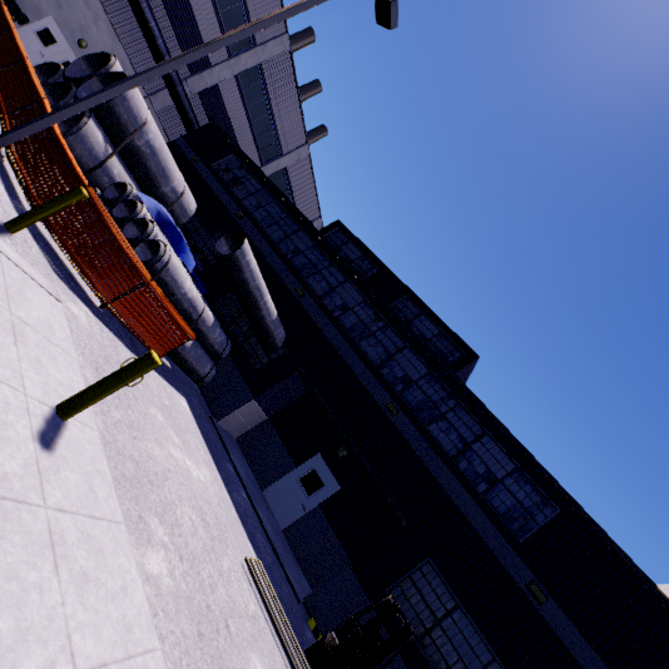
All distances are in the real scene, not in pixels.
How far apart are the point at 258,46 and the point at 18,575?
99.3ft

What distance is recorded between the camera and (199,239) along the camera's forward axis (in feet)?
62.5

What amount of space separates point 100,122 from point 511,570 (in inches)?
727

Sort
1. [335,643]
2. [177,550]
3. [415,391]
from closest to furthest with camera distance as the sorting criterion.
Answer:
[177,550] < [335,643] < [415,391]

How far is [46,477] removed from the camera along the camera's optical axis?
3538mm

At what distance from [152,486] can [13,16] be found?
2339 centimetres

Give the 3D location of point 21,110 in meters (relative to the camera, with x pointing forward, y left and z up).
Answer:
(9.10, 7.57, 5.41)

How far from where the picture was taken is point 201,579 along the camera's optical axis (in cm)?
584

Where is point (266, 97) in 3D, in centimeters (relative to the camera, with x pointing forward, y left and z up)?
(2781, 492, 1693)

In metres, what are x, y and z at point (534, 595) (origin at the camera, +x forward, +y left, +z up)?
(10.67, -5.01, -6.59)

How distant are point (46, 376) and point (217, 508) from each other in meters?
5.26

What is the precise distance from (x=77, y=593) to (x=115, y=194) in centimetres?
1263

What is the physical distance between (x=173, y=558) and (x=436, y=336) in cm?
1497

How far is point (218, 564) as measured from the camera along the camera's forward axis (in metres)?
6.83

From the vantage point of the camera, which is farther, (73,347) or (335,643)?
(335,643)

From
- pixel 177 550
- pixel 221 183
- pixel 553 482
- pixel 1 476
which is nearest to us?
pixel 1 476

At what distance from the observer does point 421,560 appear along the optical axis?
1138cm

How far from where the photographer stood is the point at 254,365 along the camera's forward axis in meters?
15.2

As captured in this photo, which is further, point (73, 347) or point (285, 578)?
point (285, 578)

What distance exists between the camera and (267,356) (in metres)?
15.3

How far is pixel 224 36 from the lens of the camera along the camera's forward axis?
860cm

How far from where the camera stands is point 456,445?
12985 mm
